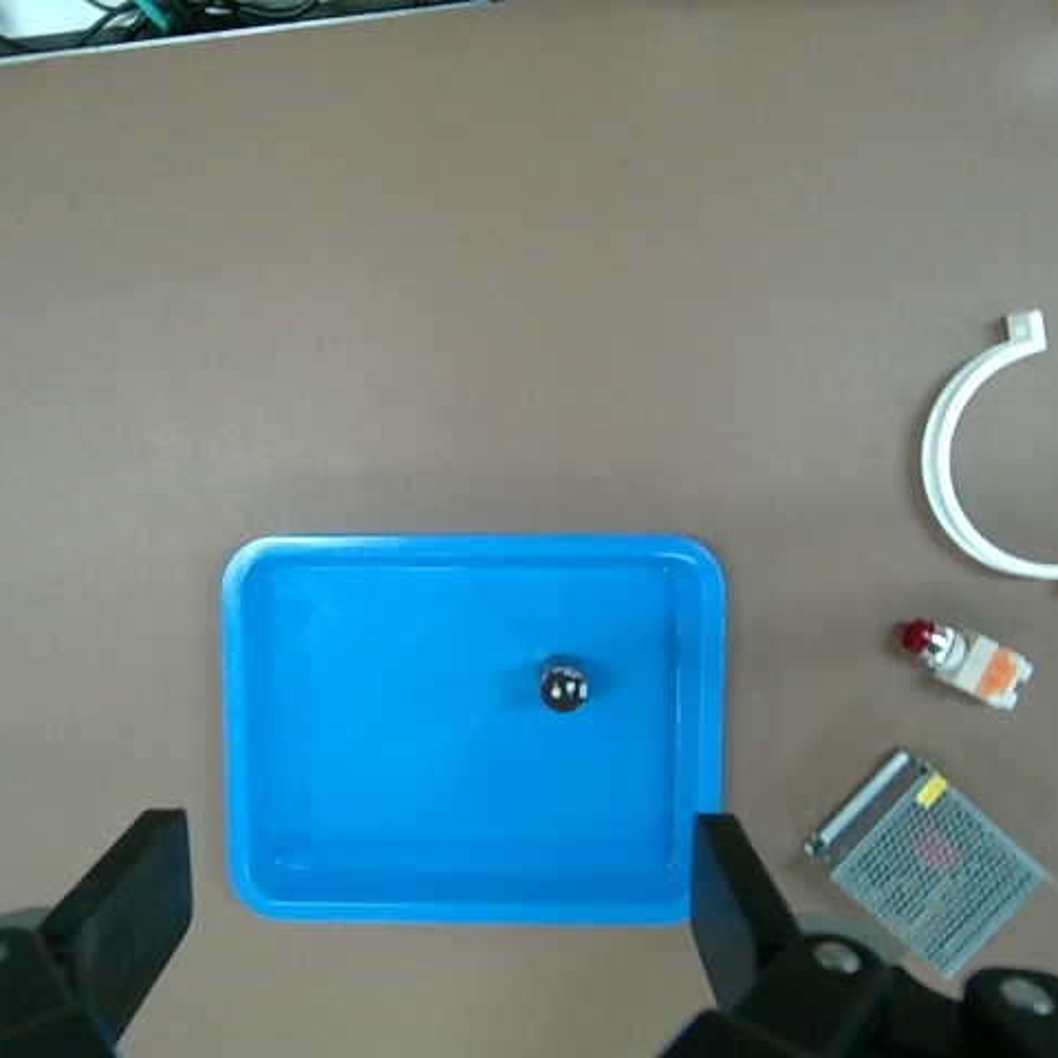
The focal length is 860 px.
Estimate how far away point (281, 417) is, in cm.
58.9
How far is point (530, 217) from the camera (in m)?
0.58
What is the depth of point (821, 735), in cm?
59.7
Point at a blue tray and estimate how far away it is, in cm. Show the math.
Pixel: (292, 598)
Endpoints: (223, 730), (721, 730)
Size in the image = 721 - 223 = 498 px
Physical size ≈ 33.5 cm
Distance = focal length · physical size / size in the image = 860 · 33.5 / 498 = 57.9 cm
